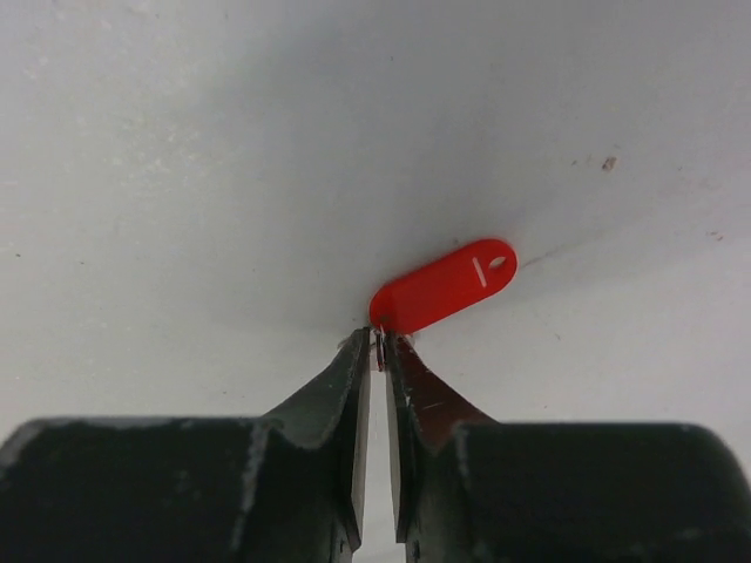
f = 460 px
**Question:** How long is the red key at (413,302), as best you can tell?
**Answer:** Around 0.050 m.

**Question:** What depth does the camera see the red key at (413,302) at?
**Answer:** Around 0.143 m.

